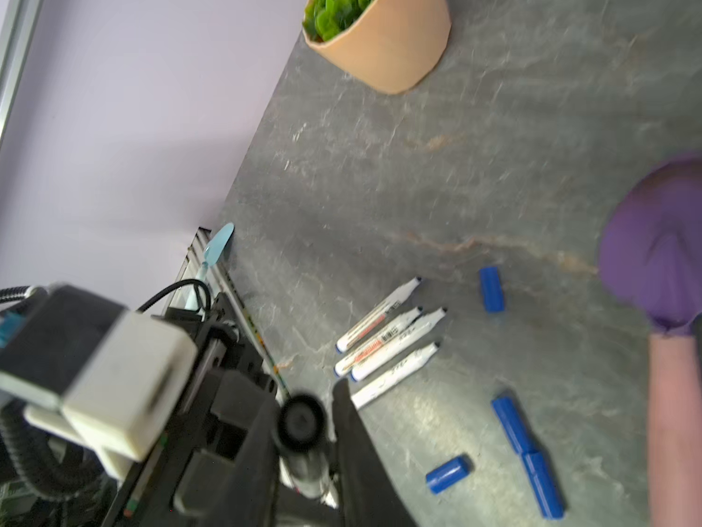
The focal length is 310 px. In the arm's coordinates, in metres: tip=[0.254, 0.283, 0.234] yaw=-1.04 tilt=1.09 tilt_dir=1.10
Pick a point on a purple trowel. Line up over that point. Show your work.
Purple trowel: at (674, 249)
Where the gripper would land: (517, 385)
Offset right in the image ≈ 0.102 m
Offset up in the image ≈ 0.070 m
Image right, in the arm's axes = (cos(yaw), sin(yaw)) = (cos(-1.04), sin(-1.04)) = (0.506, -0.862)
Image up, in the arm's axes = (-sin(yaw), cos(yaw)) = (0.862, 0.506)
Move = offset right * image right + offset up * image up = 0.102 * (0.506, -0.862) + 0.070 * (0.862, 0.506) = (0.112, -0.053) m
New position = tip + move = (0.254, 0.283) + (0.112, -0.053) = (0.366, 0.230) m
Distance to move = sqrt(0.112^2 + (-0.053)^2) = 0.124 m
Lined up before moving (within 0.02 m)? 0.124 >= 0.02, so no
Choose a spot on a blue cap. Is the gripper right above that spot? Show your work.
Blue cap: at (450, 471)
Where the gripper would land: (517, 385)
Offset right in the image ≈ -0.057 m
Offset up in the image ≈ -0.060 m
Image right, in the arm's axes = (cos(yaw), sin(yaw)) = (cos(-1.04), sin(-1.04)) = (0.506, -0.862)
Image up, in the arm's axes = (-sin(yaw), cos(yaw)) = (0.862, 0.506)
Move = offset right * image right + offset up * image up = -0.057 * (0.506, -0.862) + (-0.060) * (0.862, 0.506) = (-0.081, 0.019) m
New position = tip + move = (0.254, 0.283) + (-0.081, 0.019) = (0.173, 0.302) m
Distance to move = sqrt((-0.081)^2 + 0.019^2) = 0.083 m
Lined up (within 0.02 m)? 0.083 >= 0.02, so no
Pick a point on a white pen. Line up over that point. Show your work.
White pen: at (375, 317)
Where the gripper would land: (517, 385)
Offset right in the image ≈ -0.115 m
Offset up in the image ≈ 0.059 m
Image right, in the arm's axes = (cos(yaw), sin(yaw)) = (cos(-1.04), sin(-1.04)) = (0.506, -0.862)
Image up, in the arm's axes = (-sin(yaw), cos(yaw)) = (0.862, 0.506)
Move = offset right * image right + offset up * image up = -0.115 * (0.506, -0.862) + 0.059 * (0.862, 0.506) = (-0.007, 0.129) m
New position = tip + move = (0.254, 0.283) + (-0.007, 0.129) = (0.247, 0.412) m
Distance to move = sqrt((-0.007)^2 + 0.129^2) = 0.129 m
Lined up before moving (within 0.02 m)? 0.129 >= 0.02, so no
